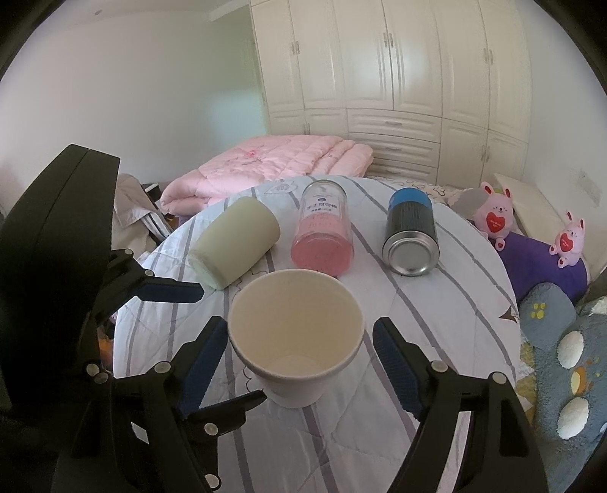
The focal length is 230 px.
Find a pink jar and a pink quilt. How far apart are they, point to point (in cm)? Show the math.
Pink jar: pixel (321, 247), depth ~ 23.7 cm
Pink quilt: pixel (268, 158), depth ~ 116.4 cm
Difference across the image ~ 56.4 cm
Depth difference = 116.4 - 23.7 = 92.7 cm
Total distance = sqrt(difference across the image**2 + depth difference**2) = sqrt(56.4**2 + 92.7**2) = 108.5 cm
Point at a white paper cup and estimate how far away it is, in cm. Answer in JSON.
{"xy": [296, 325], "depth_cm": 13.7}
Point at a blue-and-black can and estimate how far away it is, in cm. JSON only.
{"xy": [409, 252], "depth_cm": 22.4}
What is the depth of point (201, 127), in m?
2.231
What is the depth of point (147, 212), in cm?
81.0
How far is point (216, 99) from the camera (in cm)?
219.1
